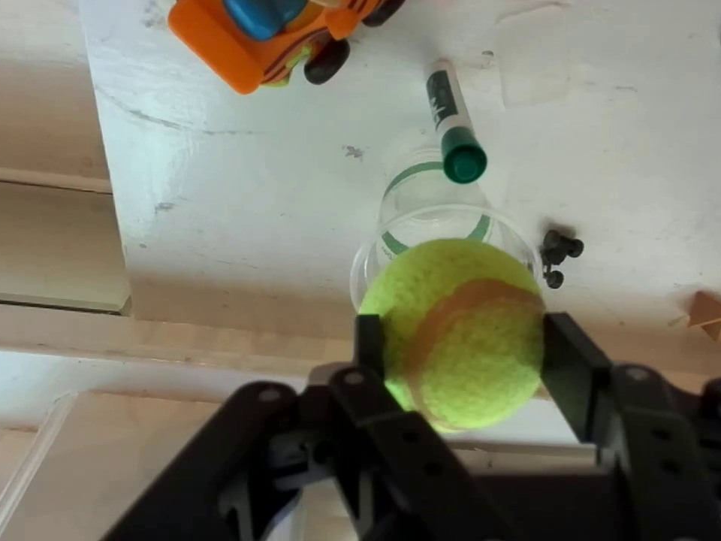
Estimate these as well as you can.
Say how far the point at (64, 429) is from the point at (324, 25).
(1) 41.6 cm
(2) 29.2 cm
2
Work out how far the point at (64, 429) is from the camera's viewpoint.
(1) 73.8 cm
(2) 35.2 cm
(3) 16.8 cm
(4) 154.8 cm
2
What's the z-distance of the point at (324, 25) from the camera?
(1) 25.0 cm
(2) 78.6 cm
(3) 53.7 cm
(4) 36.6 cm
1
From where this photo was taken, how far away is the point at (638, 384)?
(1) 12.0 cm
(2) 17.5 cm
1
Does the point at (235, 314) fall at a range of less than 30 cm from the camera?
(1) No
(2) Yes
1
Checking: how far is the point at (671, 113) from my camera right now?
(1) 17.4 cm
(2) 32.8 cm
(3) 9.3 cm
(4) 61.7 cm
2
